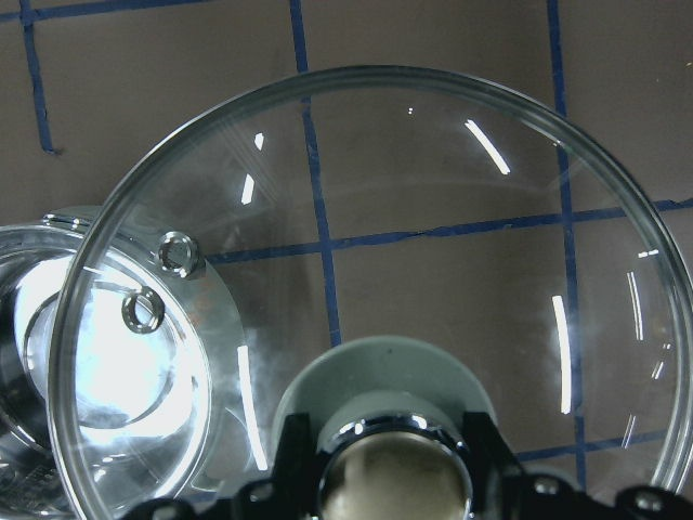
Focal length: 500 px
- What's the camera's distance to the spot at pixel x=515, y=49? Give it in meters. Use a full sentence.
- From the lens, the spot at pixel x=515, y=49 is about 0.463 m away.
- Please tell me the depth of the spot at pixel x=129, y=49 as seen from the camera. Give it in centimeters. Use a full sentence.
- The depth of the spot at pixel x=129, y=49 is 45.2 cm.
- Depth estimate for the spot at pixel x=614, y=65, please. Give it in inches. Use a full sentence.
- Seen from the camera, the spot at pixel x=614, y=65 lies at a depth of 18.5 in.
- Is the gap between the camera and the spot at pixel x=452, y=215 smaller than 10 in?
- No
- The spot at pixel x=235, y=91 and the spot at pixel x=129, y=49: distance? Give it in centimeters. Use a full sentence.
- A straight line from the spot at pixel x=235, y=91 to the spot at pixel x=129, y=49 would be 10.2 cm long.
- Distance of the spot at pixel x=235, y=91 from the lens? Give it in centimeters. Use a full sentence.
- Seen from the camera, the spot at pixel x=235, y=91 lies at a depth of 45.9 cm.
